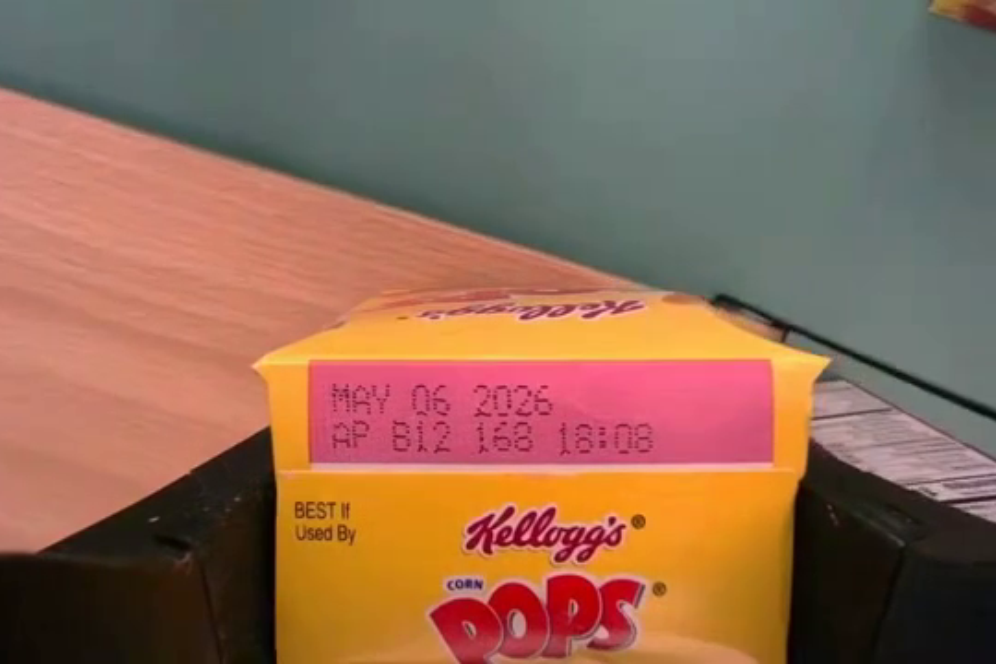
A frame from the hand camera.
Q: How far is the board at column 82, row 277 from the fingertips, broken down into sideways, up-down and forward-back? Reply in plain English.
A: 0.138 meters to the left, 0.003 meters up and 0.095 meters forward, gripper frame.
